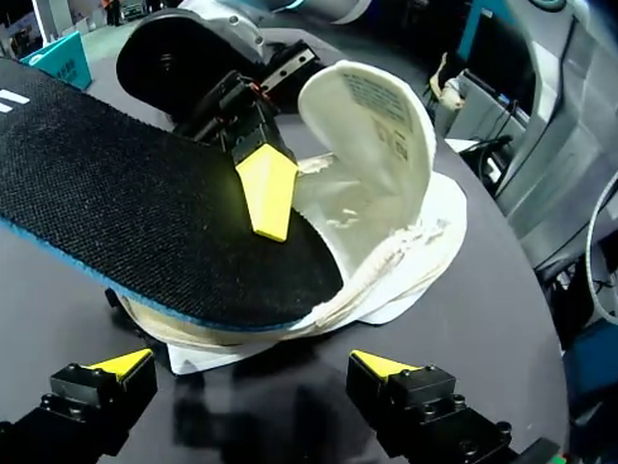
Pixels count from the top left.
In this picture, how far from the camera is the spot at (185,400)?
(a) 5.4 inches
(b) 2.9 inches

a

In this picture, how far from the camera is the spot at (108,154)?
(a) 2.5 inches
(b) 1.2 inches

a

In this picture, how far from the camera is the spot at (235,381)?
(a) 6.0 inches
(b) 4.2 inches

a

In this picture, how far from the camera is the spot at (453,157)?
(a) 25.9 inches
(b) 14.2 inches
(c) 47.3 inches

b

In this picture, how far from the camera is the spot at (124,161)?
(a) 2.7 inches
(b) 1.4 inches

a

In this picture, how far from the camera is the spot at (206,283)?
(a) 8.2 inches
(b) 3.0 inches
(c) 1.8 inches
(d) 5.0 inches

b

